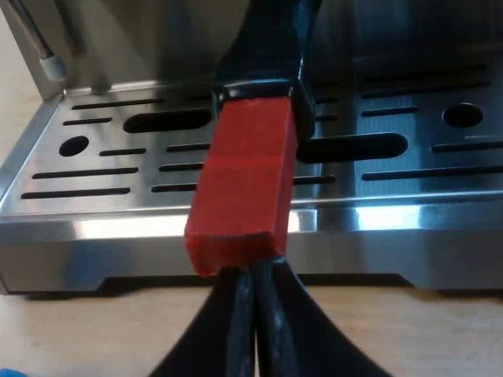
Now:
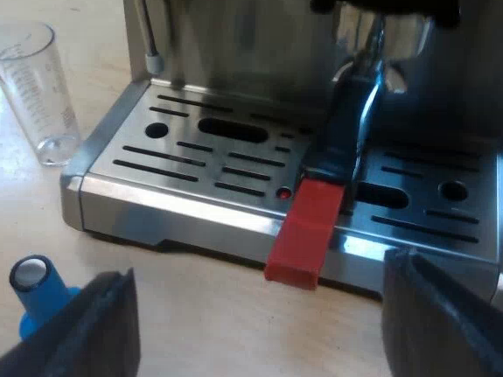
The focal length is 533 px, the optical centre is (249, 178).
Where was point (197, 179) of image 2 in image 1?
[128, 190]
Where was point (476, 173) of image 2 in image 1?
[486, 87]
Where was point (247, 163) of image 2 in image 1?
[190, 153]
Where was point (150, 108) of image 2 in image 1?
[63, 123]
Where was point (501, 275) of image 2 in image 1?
out of view
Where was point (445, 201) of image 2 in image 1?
[455, 131]
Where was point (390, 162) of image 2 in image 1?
[372, 104]
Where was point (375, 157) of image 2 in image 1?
[352, 104]
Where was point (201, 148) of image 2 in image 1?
[131, 151]
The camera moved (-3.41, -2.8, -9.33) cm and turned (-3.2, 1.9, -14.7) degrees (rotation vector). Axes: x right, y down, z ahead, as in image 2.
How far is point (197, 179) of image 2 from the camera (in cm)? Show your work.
Match in image 1: (128, 190)
Lens distortion: small
Corrected for the turn = (128, 190) rotated by (3.2, -1.9, 14.7) degrees = (114, 127)
Disparity in x = 114 − 197 = -83 px
Pixels from centre = 114 − 249 = -135 px
Depth = (focal length × move right − pixels from centre × move ahead) / disparity = (533 × (-3.41) − (-135) × (-9.33)) / (-83) = (-1817.53 − 1259.55) / (-83) = -3077.08 / (-83) = 37.1 cm
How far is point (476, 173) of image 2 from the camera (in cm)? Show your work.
Match in image 1: (486, 87)
Lens distortion: small
Corrected for the turn = (486, 87) rotated by (3.2, -1.9, 14.7) degrees = (486, 119)
Disparity in y = 119 − 173 = -54 px
Pixels from centre = 119 − 178 = -59 px
Depth = (focal length × move down − pixels from centre × move ahead) / disparity = (533 × (-2.8) − (-59) × (-9.33)) / (-54) = (-1492.4 − 550.47) / (-54) = -2042.87 / (-54) = 37.8 cm
